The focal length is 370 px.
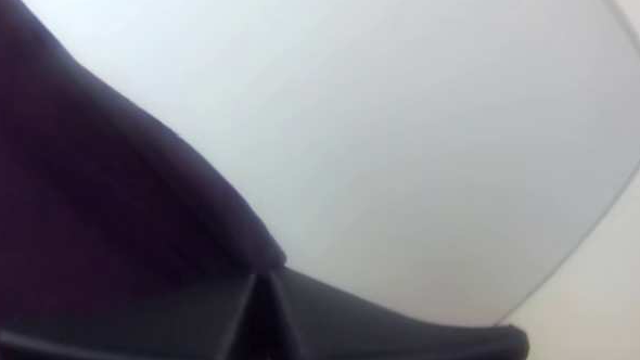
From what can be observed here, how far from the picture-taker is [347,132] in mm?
655

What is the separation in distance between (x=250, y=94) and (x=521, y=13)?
537mm

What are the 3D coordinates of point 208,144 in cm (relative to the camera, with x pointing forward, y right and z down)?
(68.8, -21.1, -6.8)

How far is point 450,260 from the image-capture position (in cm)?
67.8

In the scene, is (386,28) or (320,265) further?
(320,265)

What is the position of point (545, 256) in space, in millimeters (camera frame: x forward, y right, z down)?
(654, 467, 154)

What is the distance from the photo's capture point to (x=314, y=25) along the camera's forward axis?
0.624 meters

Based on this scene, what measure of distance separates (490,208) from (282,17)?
1.700 ft

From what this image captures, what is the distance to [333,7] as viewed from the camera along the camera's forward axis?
61.4 cm

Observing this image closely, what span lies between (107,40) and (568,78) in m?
0.948

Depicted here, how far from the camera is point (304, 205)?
693mm

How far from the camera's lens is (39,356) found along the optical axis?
3.3 centimetres

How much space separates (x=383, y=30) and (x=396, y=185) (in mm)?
275

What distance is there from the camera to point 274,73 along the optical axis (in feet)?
2.128

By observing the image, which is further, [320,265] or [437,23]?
[320,265]

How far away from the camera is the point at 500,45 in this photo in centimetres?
58.7

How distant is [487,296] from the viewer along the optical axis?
68.4 centimetres

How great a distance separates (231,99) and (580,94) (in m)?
0.687

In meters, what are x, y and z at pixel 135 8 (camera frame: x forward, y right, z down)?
(0.647, -0.374, -0.362)
